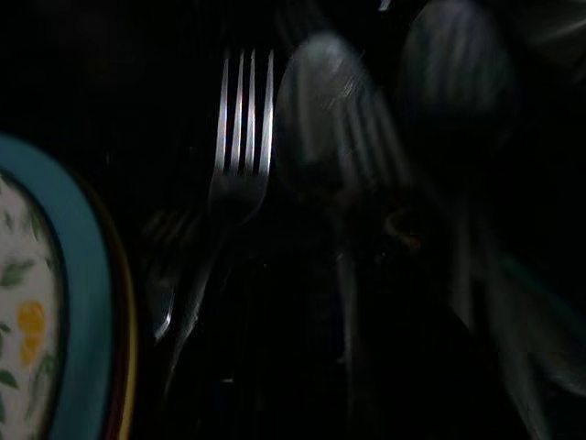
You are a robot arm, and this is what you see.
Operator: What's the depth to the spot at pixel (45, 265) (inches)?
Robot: 4.0 inches.
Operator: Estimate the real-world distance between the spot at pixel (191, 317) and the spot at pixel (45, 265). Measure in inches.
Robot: 1.7 inches.
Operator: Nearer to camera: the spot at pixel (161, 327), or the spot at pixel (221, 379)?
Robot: The spot at pixel (221, 379).
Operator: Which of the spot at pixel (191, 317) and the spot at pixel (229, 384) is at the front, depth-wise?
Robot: The spot at pixel (229, 384).
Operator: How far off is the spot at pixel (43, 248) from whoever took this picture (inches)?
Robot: 4.1 inches.
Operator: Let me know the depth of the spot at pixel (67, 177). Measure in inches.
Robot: 4.6 inches.
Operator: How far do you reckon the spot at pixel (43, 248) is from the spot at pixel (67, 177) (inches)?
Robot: 1.0 inches.
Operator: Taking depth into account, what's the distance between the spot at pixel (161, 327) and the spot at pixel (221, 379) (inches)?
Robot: 1.4 inches.
